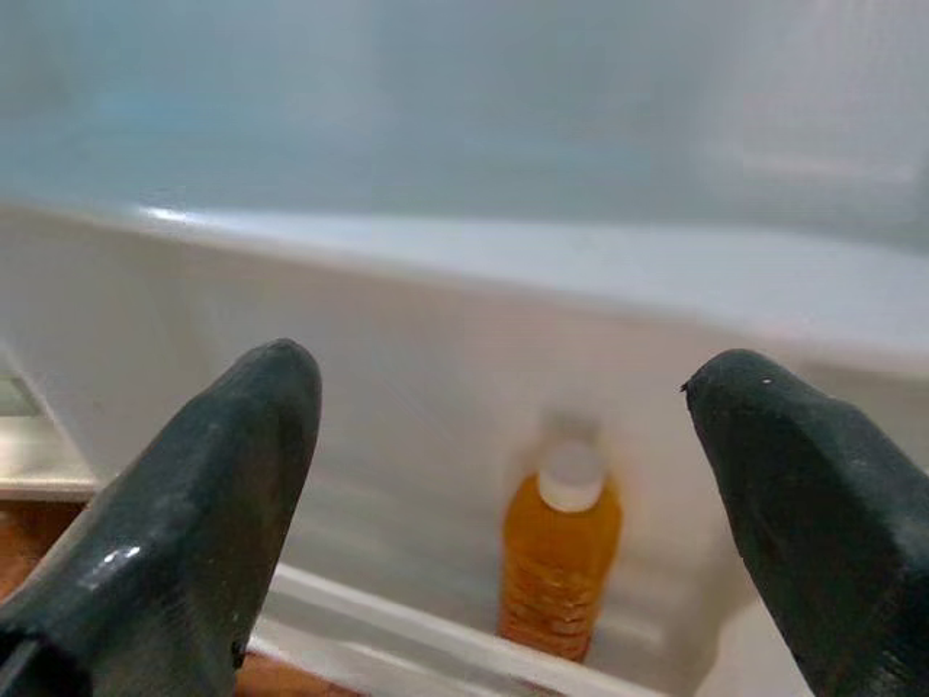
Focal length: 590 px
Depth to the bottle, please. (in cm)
~28.2 cm.
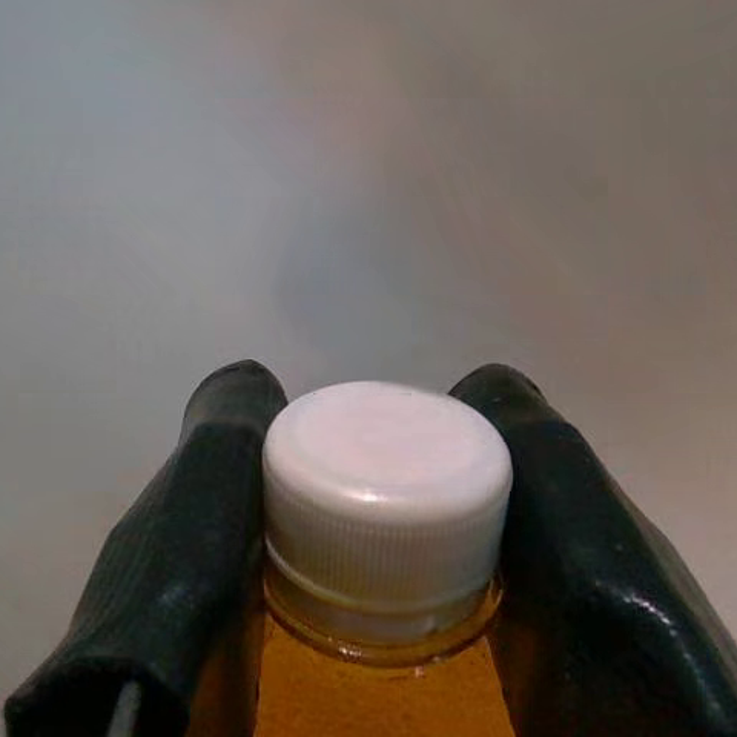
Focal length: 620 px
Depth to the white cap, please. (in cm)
~6.3 cm.
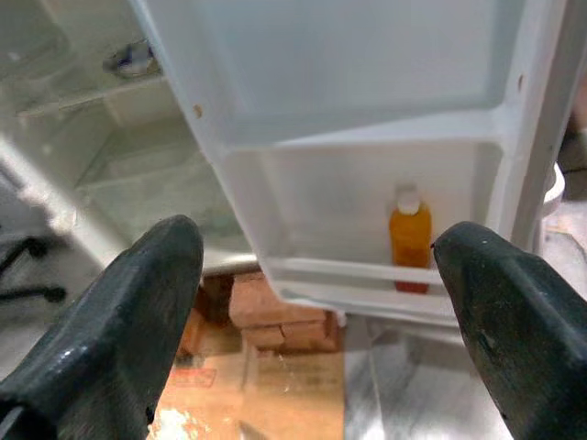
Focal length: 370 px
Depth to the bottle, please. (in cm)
~51.5 cm.
